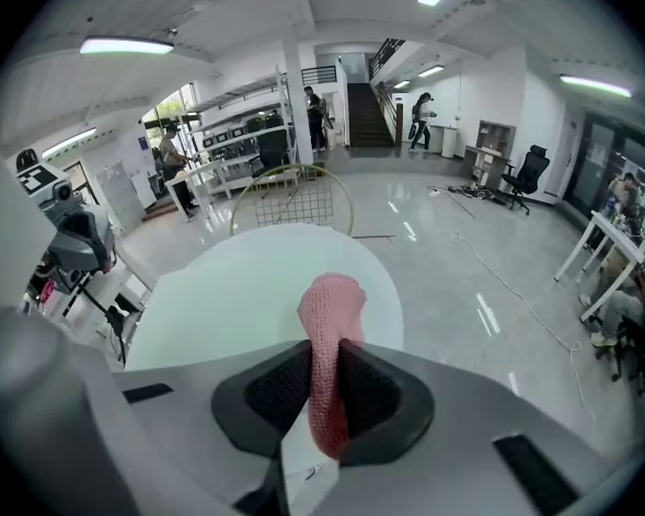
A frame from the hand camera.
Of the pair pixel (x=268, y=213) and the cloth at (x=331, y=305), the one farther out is pixel (x=268, y=213).
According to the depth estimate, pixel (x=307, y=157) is 289cm from the camera.
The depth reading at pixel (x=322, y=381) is 9cm.
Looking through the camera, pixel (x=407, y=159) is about 287cm away.
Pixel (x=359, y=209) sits 190cm from the camera.
